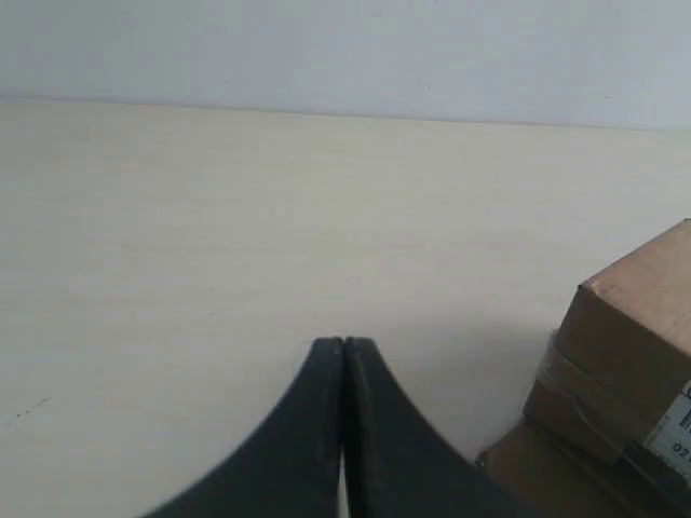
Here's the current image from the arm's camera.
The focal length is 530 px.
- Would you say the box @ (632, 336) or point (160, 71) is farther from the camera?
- point (160, 71)
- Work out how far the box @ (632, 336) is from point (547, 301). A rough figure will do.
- ~175 mm
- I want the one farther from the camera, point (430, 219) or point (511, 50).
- point (511, 50)
